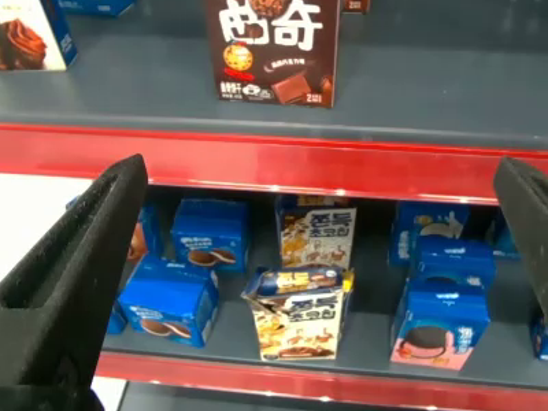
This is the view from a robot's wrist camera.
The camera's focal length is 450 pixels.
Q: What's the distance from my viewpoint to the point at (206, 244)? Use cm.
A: 68
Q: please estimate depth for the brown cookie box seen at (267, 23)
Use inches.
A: 12
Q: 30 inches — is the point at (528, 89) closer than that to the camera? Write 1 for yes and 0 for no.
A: 1
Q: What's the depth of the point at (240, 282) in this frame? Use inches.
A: 28
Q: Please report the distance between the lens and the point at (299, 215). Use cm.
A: 61
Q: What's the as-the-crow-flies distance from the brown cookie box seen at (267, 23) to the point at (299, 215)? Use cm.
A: 35
